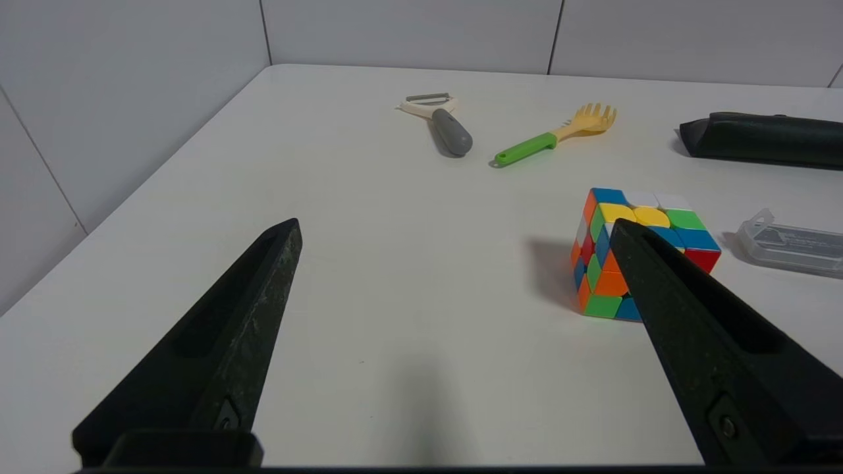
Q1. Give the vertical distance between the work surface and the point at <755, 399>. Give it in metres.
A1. 0.151

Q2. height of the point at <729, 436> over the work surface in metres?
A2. 0.140

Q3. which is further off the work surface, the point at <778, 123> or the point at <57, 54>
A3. point at <57, 54>

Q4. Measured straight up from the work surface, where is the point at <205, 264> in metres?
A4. 0.000

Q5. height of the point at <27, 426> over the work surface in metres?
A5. 0.000

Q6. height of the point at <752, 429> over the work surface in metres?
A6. 0.147

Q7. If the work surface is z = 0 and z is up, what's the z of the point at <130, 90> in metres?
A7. 0.062

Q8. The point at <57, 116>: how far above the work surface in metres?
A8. 0.073

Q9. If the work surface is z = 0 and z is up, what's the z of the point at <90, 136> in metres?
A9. 0.048

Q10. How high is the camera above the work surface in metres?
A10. 0.216

